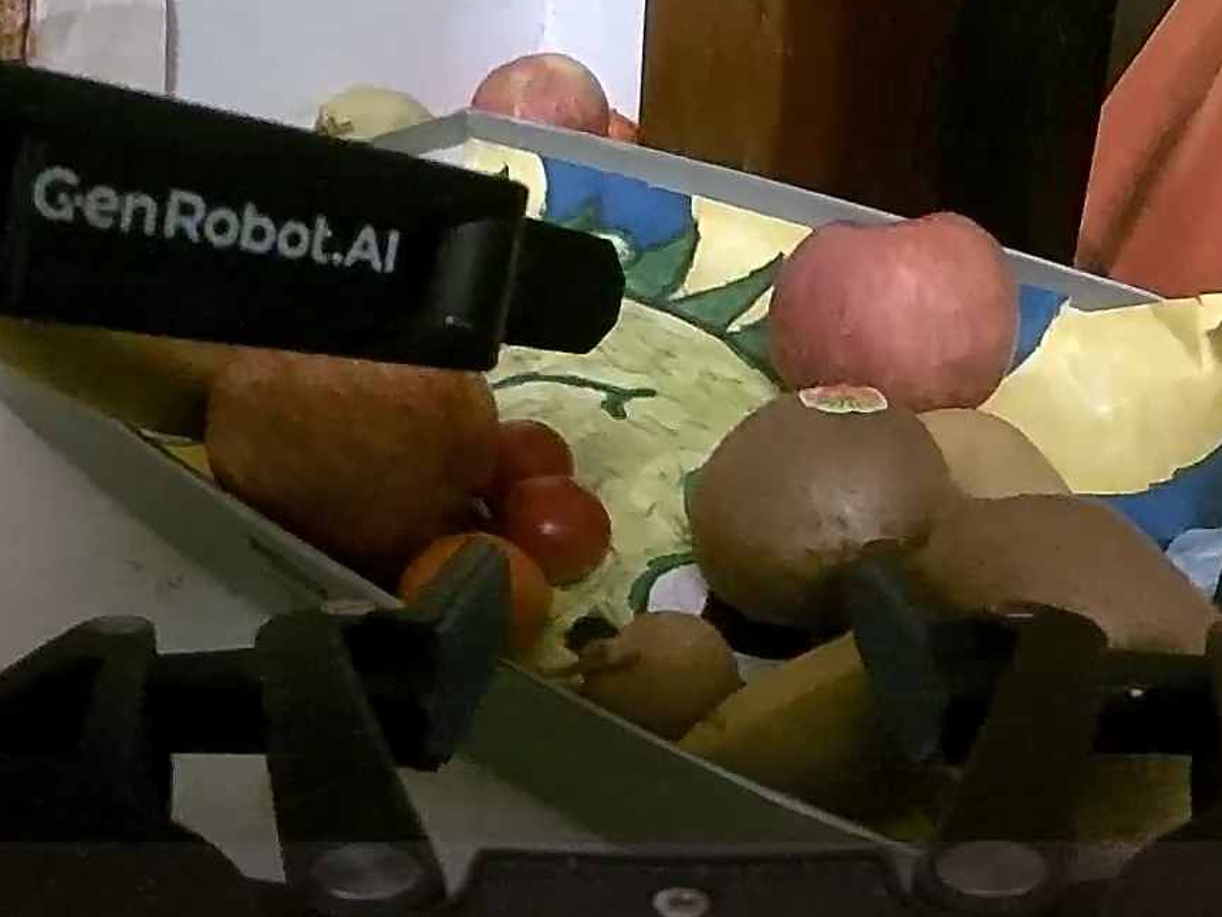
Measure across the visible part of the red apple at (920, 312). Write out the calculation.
Physical size ≈ 6.9 cm
Edge pixels: (769, 312), (1018, 312)
Size in pixels = 1018 − 769 = 249 px
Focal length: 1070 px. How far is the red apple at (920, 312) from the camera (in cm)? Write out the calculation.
Depth = focal length × physical size / size in pixels = 1070 × 6.9 / 249 = 29.7 cm
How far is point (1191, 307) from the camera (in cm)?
32.3
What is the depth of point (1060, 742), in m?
0.070
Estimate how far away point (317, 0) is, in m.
0.438
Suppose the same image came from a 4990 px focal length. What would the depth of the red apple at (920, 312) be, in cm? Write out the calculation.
Depth = focal length × physical size / size in pixels = 4990 × 6.9 / 249 = 138.3 cm
